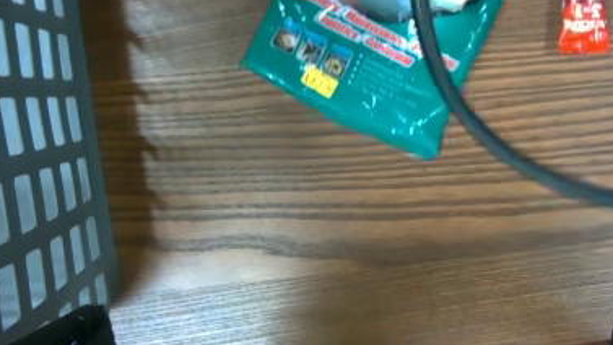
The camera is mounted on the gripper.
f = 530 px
Q1. Depth estimate for the point at (x=26, y=296), please.
A: 125 millimeters
B: 522 millimeters
C: 255 millimeters
D: 1068 millimeters
A1. C

Q2. Tell me the distance from the viewpoint to the point at (x=553, y=329).
A: 81 millimeters
B: 764 millimeters
C: 362 millimeters
D: 171 millimeters
A2. C

Q3. What distance separates the point at (x=462, y=85) from the camera?
A: 3469 millimeters
B: 1604 millimeters
C: 742 millimeters
D: 343 millimeters
A3. D

